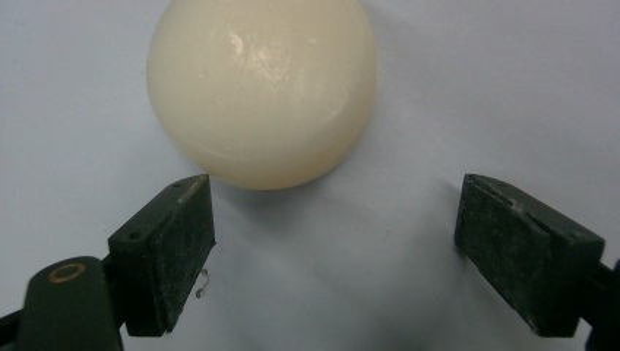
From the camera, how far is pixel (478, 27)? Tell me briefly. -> Depth: 10.8 cm.
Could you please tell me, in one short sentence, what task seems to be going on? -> The robot gripper seems to be approaching an object, perhaps to pick it up.
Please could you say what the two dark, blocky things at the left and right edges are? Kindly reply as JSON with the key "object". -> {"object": "gripper fingers"}
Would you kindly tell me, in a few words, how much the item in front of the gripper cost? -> Can't tell from the photo.
